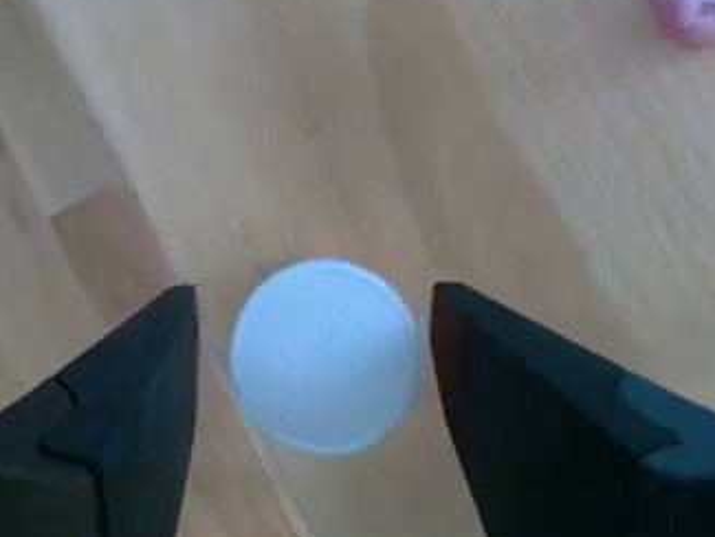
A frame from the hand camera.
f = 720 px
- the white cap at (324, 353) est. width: 2.6 centimeters
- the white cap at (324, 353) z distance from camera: 9.5 centimeters
